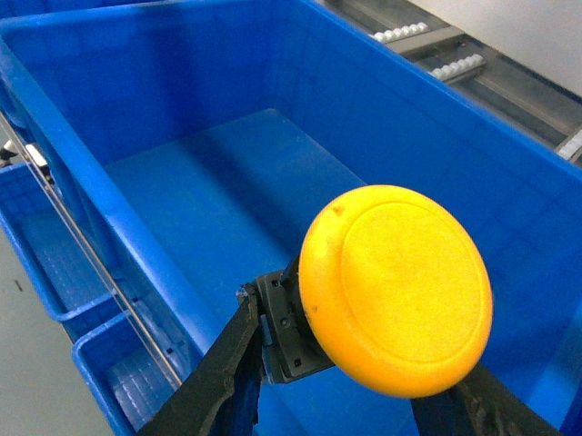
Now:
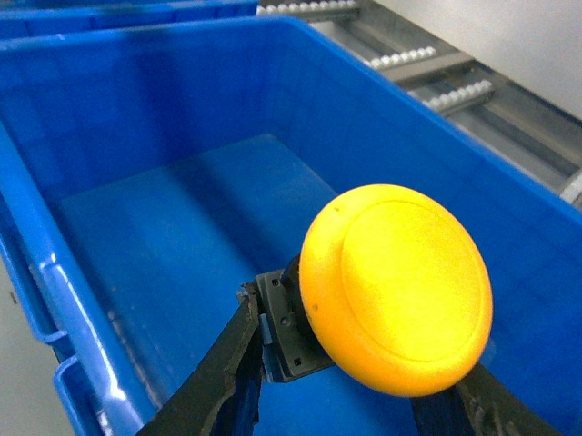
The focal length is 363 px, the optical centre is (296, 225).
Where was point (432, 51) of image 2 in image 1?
[423, 26]
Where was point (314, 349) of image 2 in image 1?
on the gripper
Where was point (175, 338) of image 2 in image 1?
[201, 296]
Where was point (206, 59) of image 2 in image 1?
[215, 34]
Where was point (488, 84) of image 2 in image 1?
[479, 57]
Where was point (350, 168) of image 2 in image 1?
[354, 137]
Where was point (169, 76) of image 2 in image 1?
[181, 51]
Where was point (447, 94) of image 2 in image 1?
[440, 68]
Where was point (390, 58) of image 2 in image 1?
[383, 34]
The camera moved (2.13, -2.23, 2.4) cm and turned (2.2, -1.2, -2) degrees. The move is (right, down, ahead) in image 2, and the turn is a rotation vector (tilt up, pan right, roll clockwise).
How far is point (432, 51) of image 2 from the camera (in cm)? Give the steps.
In image 1: (423, 26)
Lens distortion: small
With the camera's turn undone = (423, 26) rotated by (-2.2, 1.2, 2) degrees = (436, 47)
Disparity in x = 436 − 432 = 4 px, too small to triangulate
Depth by eye ≈ 90.4 cm
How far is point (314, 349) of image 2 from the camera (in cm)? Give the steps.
In image 1: it moves with the camera, so can't triangulate
Depth by eye ≈ 8.8 cm
